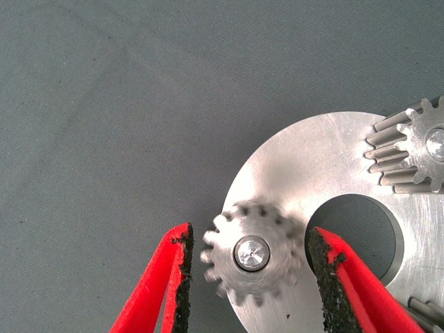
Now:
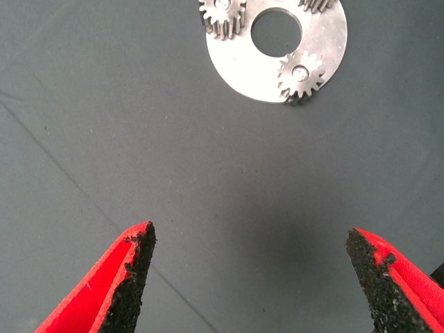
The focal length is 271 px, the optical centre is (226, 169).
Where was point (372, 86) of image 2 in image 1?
out of view
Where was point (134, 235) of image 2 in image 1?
on the gripper
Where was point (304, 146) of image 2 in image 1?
out of view
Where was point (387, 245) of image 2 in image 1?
on the gripper
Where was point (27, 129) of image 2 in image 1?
out of view
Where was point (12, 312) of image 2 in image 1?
out of view
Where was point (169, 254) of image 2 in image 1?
out of view
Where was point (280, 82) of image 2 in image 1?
out of view
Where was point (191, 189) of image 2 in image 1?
out of view
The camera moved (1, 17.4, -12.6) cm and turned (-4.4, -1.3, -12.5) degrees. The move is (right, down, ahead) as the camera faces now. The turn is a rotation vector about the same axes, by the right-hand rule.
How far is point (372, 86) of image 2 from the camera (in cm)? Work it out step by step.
Same point in image 1: out of view, so can't triangulate
Depth by eye: about 26.6 cm
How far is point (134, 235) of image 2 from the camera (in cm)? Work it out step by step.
Same point in image 1: it moves with the camera, so can't triangulate
Depth by eye: about 8.2 cm
